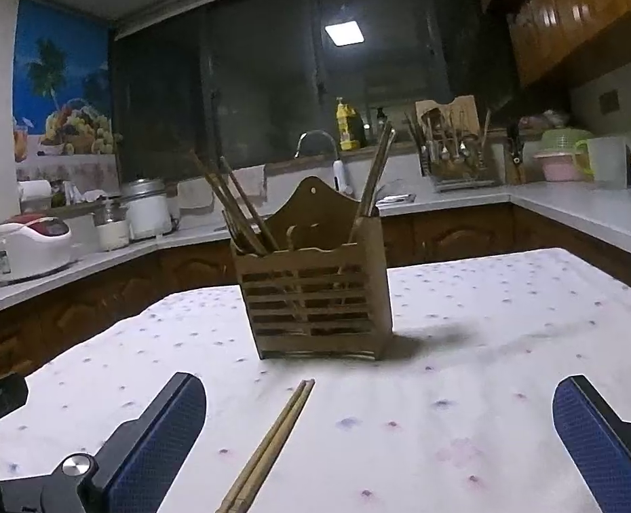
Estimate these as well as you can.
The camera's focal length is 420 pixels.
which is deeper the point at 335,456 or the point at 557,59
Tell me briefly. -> I'd go with the point at 557,59.
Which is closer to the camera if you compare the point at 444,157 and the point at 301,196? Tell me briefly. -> The point at 301,196 is the nearer one.
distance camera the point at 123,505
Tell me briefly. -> 2.6 inches, roughly.
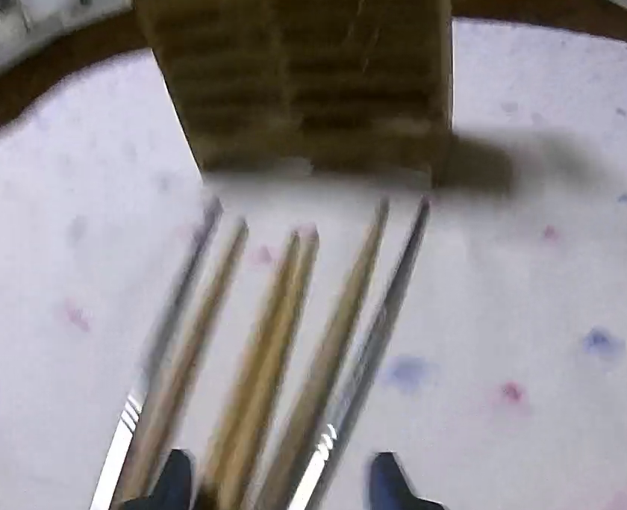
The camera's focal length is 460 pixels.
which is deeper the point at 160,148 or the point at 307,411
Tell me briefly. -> I'd go with the point at 160,148.
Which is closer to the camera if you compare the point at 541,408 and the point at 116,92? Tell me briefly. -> The point at 541,408 is the nearer one.
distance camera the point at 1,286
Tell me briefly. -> 8.6 inches, roughly.
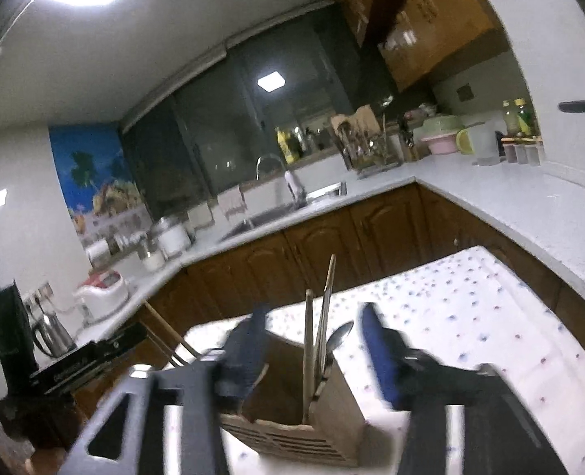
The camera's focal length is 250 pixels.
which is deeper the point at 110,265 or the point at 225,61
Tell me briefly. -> I'd go with the point at 225,61.
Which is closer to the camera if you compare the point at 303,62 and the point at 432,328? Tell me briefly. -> The point at 432,328 is the nearer one.
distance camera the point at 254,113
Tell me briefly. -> 70.7 inches, roughly.
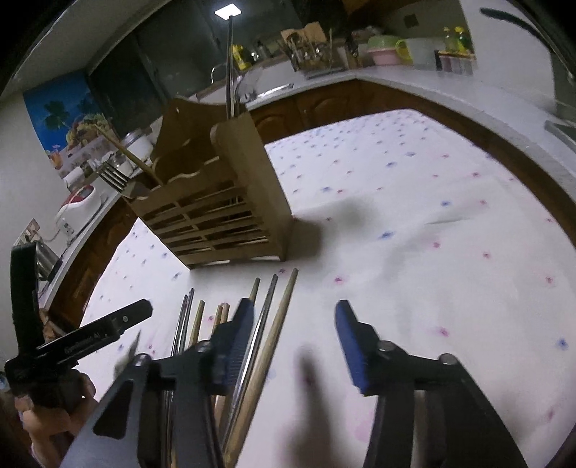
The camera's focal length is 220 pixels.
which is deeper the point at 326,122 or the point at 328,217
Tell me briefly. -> I'd go with the point at 326,122.
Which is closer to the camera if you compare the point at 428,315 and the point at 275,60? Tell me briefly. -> The point at 428,315 is the nearer one.
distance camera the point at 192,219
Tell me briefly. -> 7.7 inches, roughly.
